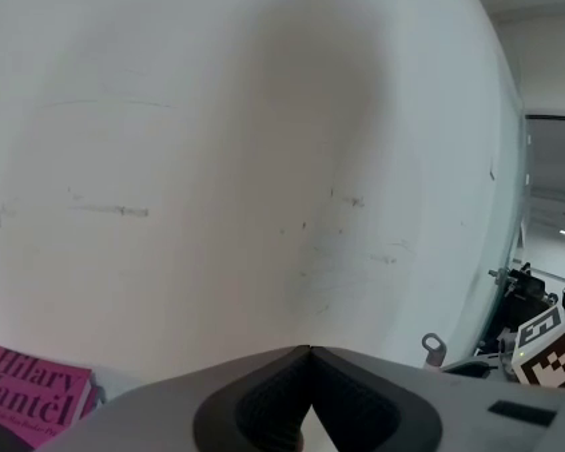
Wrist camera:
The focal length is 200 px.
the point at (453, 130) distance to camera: 0.385 m.
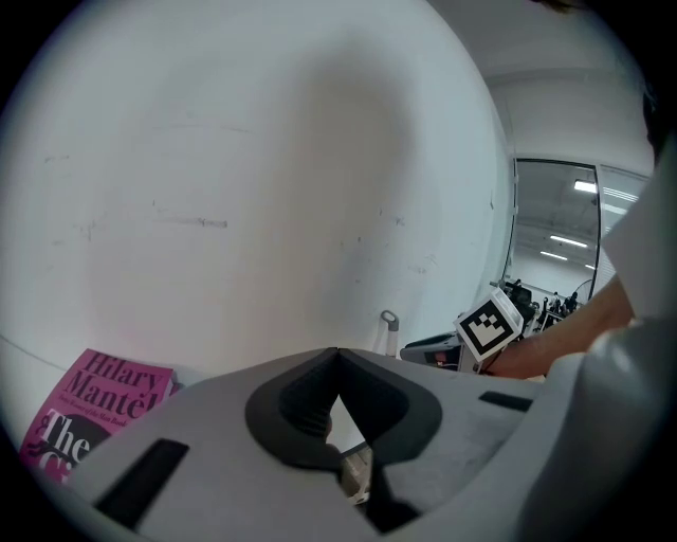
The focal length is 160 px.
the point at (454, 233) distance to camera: 0.407 m.
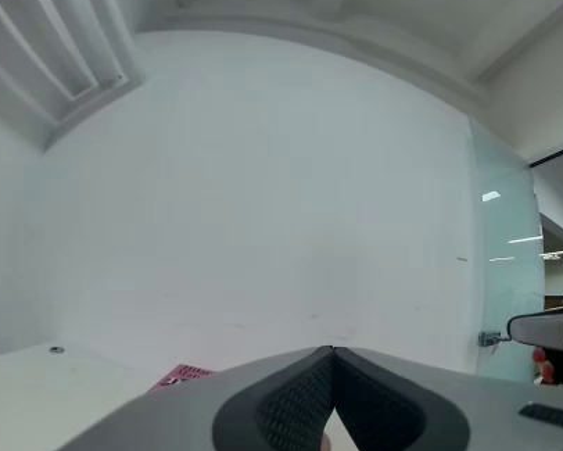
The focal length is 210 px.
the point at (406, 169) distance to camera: 0.934 m.
